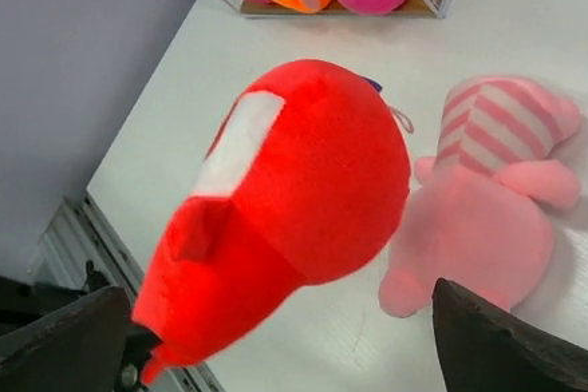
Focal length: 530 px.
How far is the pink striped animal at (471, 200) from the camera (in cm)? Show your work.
True span ≈ 9.2 cm
Endpoints: (422, 185), (550, 225)
Span in the image = √((550 − 422)² + (225 − 185)²) = 134 px
Depth = focal length × true span / span in the image = 530 × 9.2 / 134 = 36.4 cm
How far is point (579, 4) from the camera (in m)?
0.423
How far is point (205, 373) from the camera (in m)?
0.571
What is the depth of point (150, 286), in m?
0.275
